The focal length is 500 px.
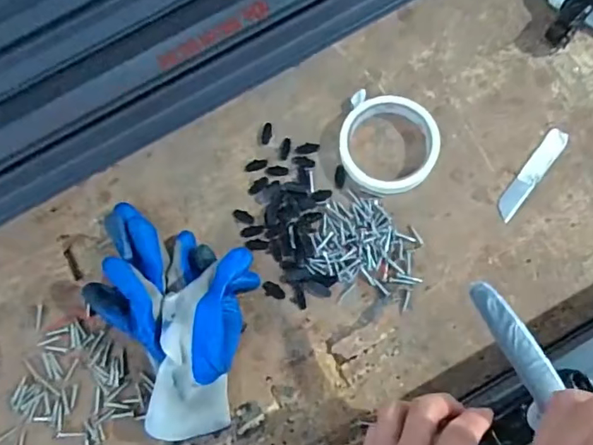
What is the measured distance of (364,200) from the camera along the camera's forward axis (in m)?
0.48

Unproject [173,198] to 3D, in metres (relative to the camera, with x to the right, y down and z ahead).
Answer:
(-0.121, -0.023, 0.496)

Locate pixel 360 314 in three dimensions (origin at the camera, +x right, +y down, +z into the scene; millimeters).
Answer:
(60, 86, 461)

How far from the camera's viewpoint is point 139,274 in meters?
0.42

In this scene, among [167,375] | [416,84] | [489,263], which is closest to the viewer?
[167,375]

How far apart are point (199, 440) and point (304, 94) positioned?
0.35 meters

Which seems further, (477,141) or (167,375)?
(477,141)

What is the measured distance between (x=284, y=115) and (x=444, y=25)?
192 mm

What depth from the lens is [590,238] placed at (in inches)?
18.33

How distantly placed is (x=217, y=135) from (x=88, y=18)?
7.84 inches

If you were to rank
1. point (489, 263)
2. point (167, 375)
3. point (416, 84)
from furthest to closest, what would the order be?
point (416, 84), point (489, 263), point (167, 375)

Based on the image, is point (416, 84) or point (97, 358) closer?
point (97, 358)

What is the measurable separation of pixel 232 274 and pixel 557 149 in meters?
0.34

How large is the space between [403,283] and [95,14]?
16.98 inches

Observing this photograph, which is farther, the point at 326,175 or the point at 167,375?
the point at 326,175

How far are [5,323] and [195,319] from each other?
0.22 m

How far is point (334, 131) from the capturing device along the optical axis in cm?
50.6

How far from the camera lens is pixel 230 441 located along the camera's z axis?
17.53 inches

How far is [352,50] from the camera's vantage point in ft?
1.74

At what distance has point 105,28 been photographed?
54.9cm

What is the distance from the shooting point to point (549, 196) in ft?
1.56

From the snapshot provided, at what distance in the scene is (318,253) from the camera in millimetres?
473

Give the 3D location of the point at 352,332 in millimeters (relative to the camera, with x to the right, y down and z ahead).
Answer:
(53, 102, 459)
